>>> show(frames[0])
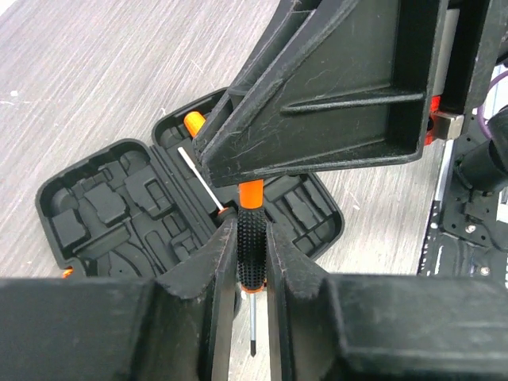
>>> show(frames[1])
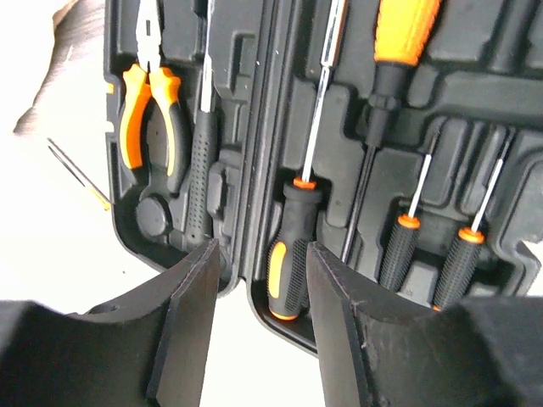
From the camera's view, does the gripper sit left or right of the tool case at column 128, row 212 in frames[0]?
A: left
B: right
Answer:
B: right
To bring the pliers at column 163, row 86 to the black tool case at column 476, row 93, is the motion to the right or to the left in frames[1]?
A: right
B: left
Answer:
A: right
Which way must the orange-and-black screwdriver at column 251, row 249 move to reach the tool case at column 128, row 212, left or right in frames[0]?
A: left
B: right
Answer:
A: left
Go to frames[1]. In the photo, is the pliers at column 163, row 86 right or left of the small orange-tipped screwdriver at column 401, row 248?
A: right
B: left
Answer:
B: left
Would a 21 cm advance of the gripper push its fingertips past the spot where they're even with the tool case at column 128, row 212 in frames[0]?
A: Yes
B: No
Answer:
A: Yes
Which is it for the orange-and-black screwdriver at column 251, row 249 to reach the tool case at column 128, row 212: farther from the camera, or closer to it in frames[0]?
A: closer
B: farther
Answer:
B: farther
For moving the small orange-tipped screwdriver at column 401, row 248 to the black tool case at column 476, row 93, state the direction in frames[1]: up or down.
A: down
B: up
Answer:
B: up
